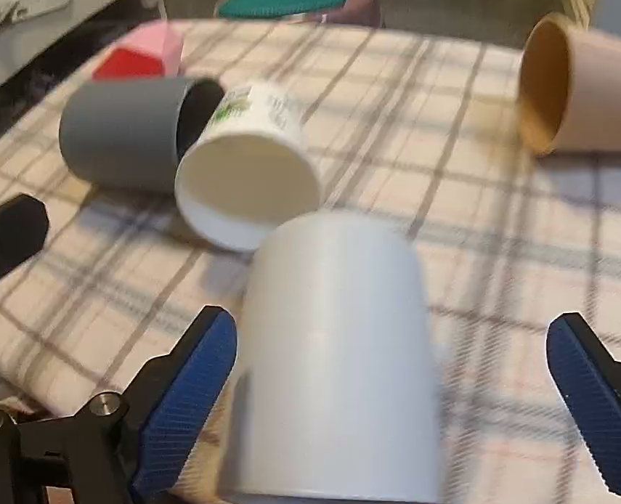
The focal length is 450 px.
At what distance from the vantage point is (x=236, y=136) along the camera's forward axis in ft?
0.629

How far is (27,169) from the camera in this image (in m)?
0.321

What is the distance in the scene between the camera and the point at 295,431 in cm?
11.4

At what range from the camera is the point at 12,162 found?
332 mm

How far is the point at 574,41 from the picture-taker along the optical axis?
0.634ft

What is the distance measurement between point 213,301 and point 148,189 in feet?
0.285

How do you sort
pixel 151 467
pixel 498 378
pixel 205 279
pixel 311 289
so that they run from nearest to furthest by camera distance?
pixel 151 467
pixel 311 289
pixel 498 378
pixel 205 279

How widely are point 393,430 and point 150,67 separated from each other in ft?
0.965

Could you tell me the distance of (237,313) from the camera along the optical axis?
0.217 metres

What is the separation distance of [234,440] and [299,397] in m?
0.026

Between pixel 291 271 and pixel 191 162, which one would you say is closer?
pixel 291 271

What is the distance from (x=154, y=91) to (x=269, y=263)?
13.7 cm

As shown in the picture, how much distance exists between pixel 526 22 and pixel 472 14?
0.228 m

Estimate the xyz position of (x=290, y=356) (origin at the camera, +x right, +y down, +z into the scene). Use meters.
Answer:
(-0.006, 0.031, 0.129)

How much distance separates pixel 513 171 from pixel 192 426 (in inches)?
9.33

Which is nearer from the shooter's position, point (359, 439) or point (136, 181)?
point (359, 439)

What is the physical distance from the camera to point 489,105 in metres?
0.297

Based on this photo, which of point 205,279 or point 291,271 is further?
point 205,279

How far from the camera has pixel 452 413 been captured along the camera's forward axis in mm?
172

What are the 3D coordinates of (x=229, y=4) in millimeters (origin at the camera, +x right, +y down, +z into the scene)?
(-136, -362, 594)

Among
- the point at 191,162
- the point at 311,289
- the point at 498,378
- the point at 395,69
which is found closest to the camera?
the point at 311,289

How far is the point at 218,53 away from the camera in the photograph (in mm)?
396

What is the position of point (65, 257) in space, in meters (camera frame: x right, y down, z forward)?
(-0.157, 0.008, 0.255)
